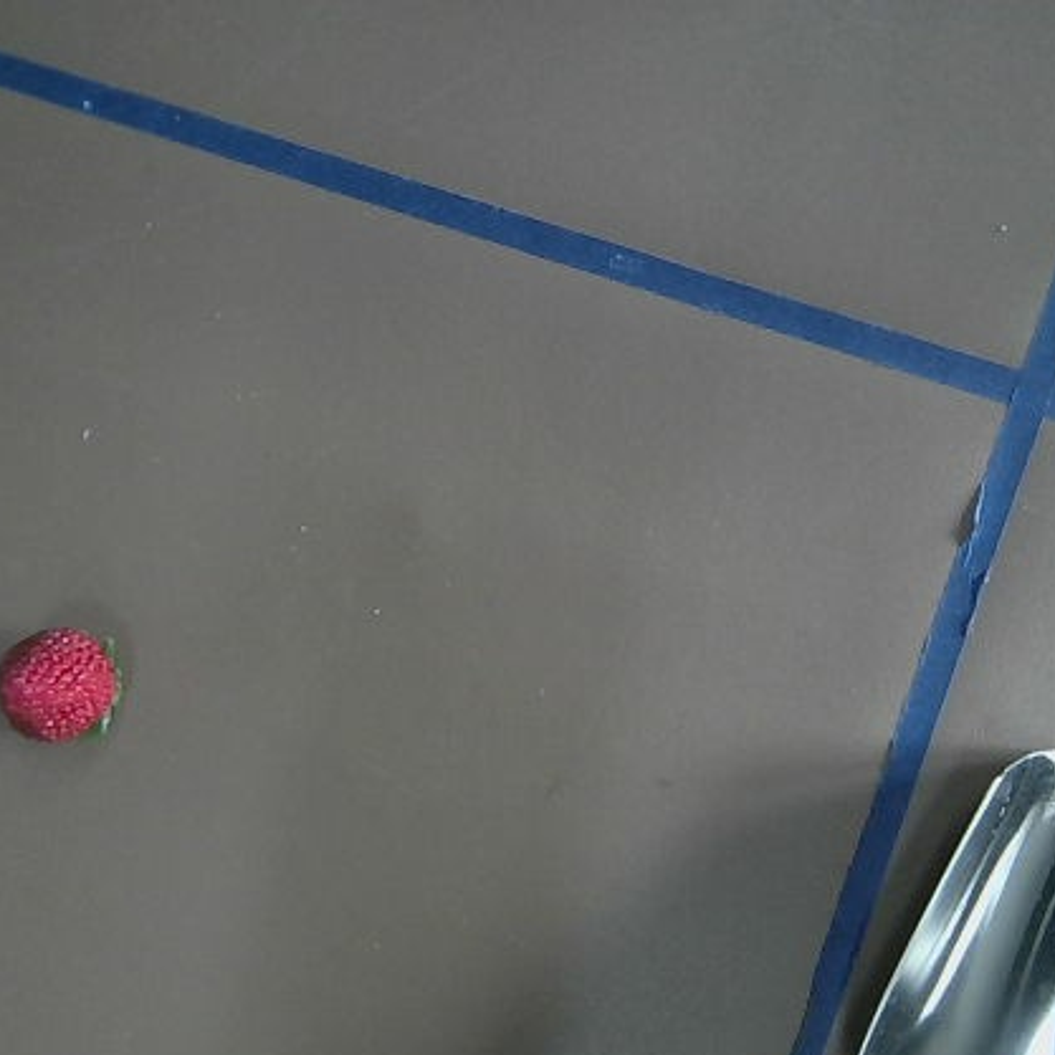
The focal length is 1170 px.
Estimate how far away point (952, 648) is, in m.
0.329
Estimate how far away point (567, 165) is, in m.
0.335
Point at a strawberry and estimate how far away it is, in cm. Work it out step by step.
Location: (59, 684)
Opposite edges: (43, 631), (76, 737)
Size in the image = √((76 - 43)² + (737 - 631)²) = 111 px
Physical size ≈ 3.1 cm
Distance = focal length · physical size / size in the image = 1170 · 3.1 / 111 = 32.7 cm
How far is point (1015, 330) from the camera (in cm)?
32.7
